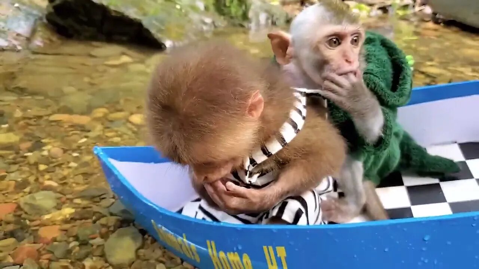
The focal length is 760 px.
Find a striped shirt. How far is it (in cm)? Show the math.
Pixel: (260, 180)
Edges: (224, 221), (315, 93)
Span in pixels = sqrt((315 - 224)**2 + (221 - 93)**2) = 157 px
Real span ~ 12.0 cm
Depth = focal length * real span / span in pixels = 760 * 12.0 / 157 = 58.1 cm
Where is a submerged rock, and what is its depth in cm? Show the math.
Pixel: (39, 203)
Edges: (20, 206), (60, 196)
Span in pixels = sqrt((60 - 20)**2 + (206 - 196)**2) = 41 px
Real span ~ 4.0 cm
Depth = focal length * real span / span in pixels = 760 * 4.0 / 41 = 74.1 cm
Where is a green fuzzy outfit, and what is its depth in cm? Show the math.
Pixel: (391, 98)
Edges: (369, 32), (399, 170)
Span in pixels = sqrt((399 - 369)**2 + (170 - 32)**2) = 141 px
Real span ~ 12.0 cm
Depth = focal length * real span / span in pixels = 760 * 12.0 / 141 = 64.7 cm
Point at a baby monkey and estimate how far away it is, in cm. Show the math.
Pixel: (242, 136)
Edges: (160, 63), (323, 222)
Span in pixels = sqrt((323 - 160)**2 + (222 - 63)**2) = 228 px
Real span ~ 16.1 cm
Depth = focal length * real span / span in pixels = 760 * 16.1 / 228 = 53.7 cm
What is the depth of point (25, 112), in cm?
91.4
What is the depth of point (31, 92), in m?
0.971
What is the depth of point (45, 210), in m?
0.722
